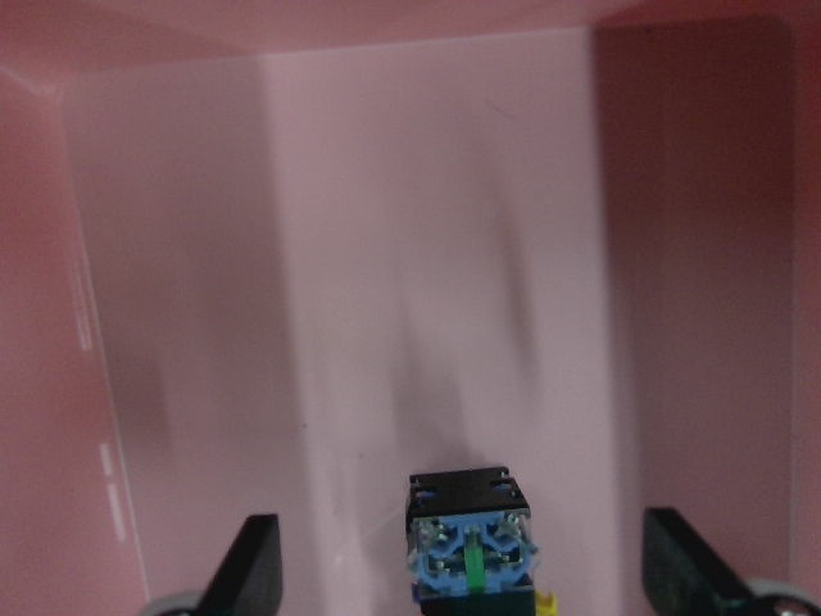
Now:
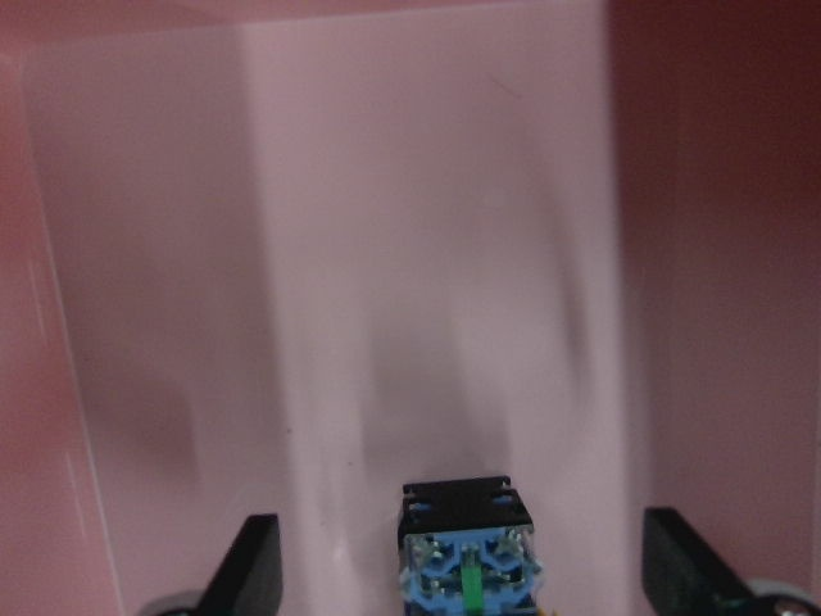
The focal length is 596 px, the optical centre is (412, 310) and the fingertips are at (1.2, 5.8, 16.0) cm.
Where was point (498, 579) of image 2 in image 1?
[498, 559]
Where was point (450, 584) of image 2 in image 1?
[455, 564]
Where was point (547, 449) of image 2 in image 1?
[542, 442]
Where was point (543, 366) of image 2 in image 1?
[538, 366]
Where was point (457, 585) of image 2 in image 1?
[461, 565]
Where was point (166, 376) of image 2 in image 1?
[191, 376]
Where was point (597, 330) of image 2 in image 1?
[588, 332]
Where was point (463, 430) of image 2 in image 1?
[465, 425]
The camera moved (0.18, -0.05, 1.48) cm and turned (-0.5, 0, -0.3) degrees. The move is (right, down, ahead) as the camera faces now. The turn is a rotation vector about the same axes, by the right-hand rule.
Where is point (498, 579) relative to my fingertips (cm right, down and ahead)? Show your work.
Match in image 1: (498, 559)
Lens distortion: small
With the camera's turn undone = (498, 559) rotated by (0.5, 0, 0.3) degrees = (496, 553)
Parallax in y = 553 - 579 = -26 px
Pixels from centre = 553 - 310 = 243 px
Depth = (focal length · move down - pixels from centre · move ahead) / parallax = (596 · (-0.05) - 243 · 1.48) / (-26) = (-29.8 - 359.64) / (-26) = -389.44 / (-26) = 15.0 cm
Right of the camera = (x - centre x) · depth / focal length = (498 - 412) · 15.0 / 596 = 2.2 cm
Down from the camera = (y - centre y) · depth / focal length = (579 - 310) · 15.0 / 596 = 6.8 cm
From the fingertips = (right, down, depth) - fingertips = (2.2, 6.8, 15.0) - (1.2, 5.8, 16.0) = (1.0, 1.0, -1.0) cm
Between the fingers? yes
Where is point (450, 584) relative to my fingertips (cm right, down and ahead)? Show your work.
Match in image 1: (455, 564)
Lens distortion: small
With the camera's turn undone = (455, 564) rotated by (0.5, 0, 0.3) degrees = (454, 558)
Parallax in y = 558 - 584 = -26 px
Pixels from centre = 558 - 310 = 248 px
Depth = (focal length · move down - pixels from centre · move ahead) / parallax = (596 · (-0.05) - 248 · 1.48) / (-26) = (-29.8 - 367.04) / (-26) = -396.84 / (-26) = 15.3 cm
Right of the camera = (x - centre x) · depth / focal length = (450 - 412) · 15.3 / 596 = 1.0 cm
Down from the camera = (y - centre y) · depth / focal length = (584 - 310) · 15.3 / 596 = 7.0 cm
From the fingertips = (right, down, depth) - fingertips = (1.0, 7.0, 15.3) - (1.2, 5.8, 16.0) = (-0.2, 1.2, -0.7) cm
Between the fingers? maybe
